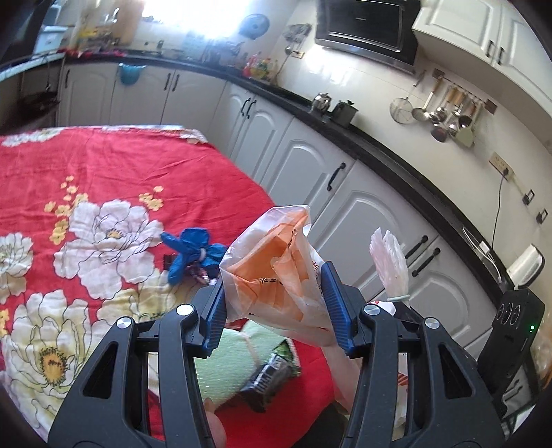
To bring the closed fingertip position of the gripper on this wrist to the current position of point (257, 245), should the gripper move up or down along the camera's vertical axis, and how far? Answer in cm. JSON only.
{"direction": "up", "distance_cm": 2.2}

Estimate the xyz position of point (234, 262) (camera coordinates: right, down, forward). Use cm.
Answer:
(-2.0, 2.1, 10.2)

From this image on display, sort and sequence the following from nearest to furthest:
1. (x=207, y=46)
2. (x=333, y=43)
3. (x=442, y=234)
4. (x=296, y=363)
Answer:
(x=296, y=363) → (x=442, y=234) → (x=333, y=43) → (x=207, y=46)

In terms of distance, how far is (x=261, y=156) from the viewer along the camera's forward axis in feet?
3.63

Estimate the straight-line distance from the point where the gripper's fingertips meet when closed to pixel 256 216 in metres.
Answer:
0.27

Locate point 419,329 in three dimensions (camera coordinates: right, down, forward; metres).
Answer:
(0.058, 0.044, 0.062)

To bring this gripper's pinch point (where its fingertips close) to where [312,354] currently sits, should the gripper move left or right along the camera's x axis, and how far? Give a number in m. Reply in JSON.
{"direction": "right", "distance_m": 0.048}

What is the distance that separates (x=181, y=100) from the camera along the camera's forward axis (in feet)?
4.07

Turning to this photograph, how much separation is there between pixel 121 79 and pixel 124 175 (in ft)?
3.87

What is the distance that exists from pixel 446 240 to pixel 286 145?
783 mm

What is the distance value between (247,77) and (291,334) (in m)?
1.68

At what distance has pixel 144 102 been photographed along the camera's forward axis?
3.533 ft

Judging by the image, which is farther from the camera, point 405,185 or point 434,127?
point 434,127

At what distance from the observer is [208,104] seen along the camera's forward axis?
4.540ft

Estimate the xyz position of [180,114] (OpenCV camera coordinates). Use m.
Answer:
(-0.701, -0.777, 1.317)

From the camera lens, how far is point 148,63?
90.2 centimetres

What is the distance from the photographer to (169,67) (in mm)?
1015

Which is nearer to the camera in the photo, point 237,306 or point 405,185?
point 237,306

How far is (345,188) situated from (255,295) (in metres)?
0.73

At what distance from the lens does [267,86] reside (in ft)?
3.59

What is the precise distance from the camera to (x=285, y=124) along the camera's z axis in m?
0.96

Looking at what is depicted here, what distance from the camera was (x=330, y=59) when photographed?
1277 millimetres

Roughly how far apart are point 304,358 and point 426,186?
1.12 metres

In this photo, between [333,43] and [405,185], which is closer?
[405,185]

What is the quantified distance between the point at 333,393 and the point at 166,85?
1660 millimetres

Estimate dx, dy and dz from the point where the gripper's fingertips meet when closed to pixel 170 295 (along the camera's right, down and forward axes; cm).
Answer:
(-12.2, 5.3, 8.4)

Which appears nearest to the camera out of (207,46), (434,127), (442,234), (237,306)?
(237,306)
